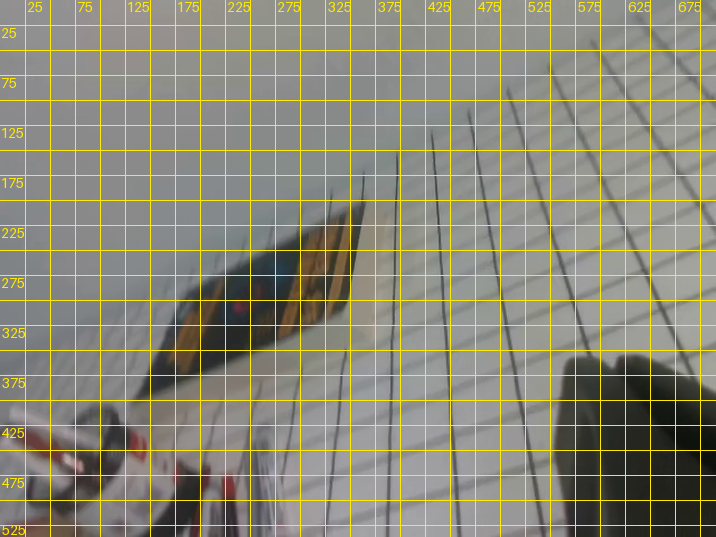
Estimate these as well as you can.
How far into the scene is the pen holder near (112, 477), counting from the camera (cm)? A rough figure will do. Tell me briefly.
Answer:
Maybe 48 cm.
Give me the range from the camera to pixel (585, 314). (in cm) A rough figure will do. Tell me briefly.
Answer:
Around 42 cm.
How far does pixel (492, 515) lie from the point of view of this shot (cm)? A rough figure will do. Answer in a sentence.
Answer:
The depth is 37 cm.
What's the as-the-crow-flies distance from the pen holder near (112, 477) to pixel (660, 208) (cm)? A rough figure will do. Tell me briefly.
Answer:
Looks like 42 cm.
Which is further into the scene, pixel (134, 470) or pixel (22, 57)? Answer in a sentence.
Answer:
Pixel (22, 57) lies farther out.
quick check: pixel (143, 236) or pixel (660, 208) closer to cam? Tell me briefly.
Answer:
Closer: pixel (660, 208)
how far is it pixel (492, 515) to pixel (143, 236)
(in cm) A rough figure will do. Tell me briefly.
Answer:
About 62 cm apart.
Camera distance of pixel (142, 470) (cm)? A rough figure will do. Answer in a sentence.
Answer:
Pixel (142, 470) sits about 50 cm away.
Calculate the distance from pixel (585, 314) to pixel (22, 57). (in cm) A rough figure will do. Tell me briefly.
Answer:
Around 62 cm, point to point.
